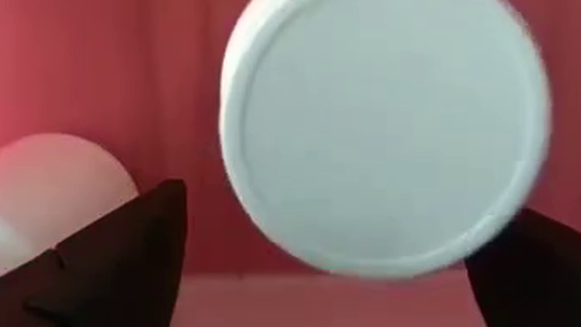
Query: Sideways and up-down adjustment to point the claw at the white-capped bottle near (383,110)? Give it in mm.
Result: 1 mm to the right and 36 mm up to line up with the white-capped bottle near (383,110).
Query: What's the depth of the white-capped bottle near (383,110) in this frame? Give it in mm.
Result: 59 mm or so.
